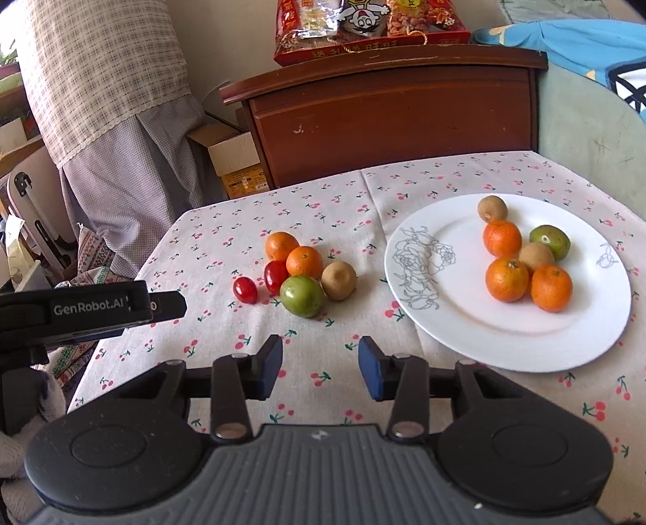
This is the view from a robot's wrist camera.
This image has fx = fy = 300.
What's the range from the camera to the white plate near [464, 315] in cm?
17.2

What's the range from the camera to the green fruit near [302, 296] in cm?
20.4

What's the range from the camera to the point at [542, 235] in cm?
18.1

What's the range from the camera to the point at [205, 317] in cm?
24.0

